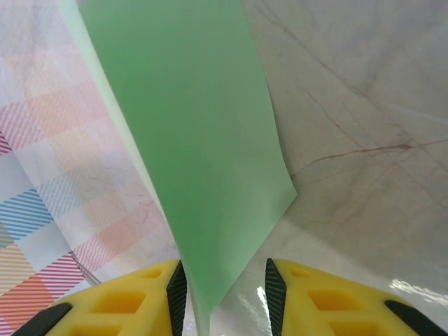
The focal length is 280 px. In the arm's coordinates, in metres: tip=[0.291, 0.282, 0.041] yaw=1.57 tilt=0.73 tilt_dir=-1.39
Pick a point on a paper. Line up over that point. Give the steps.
Paper: pixel (202, 154)
Where the gripper would land: (248, 249)
Offset right in the image ≈ -0.016 m
Offset up in the image ≈ 0.037 m
Image right, in the arm's axes = (cos(yaw), sin(yaw)) = (cos(1.57), sin(1.57)) = (0.001, 1.000)
Image up, in the arm's axes = (-sin(yaw), cos(yaw)) = (-1.000, 0.001)
Move = offset right × image right + offset up × image up = -0.016 × (0.001, 1.000) + 0.037 × (-1.000, 0.001) = (-0.037, -0.016) m
Goal = tip + move = (0.291, 0.282) + (-0.037, -0.016) = (0.254, 0.266) m
Distance to move = √((-0.037)² + (-0.016)²) = 0.040 m
Already lined up (within 0.02 m)? 0.040 ≥ 0.02, so no
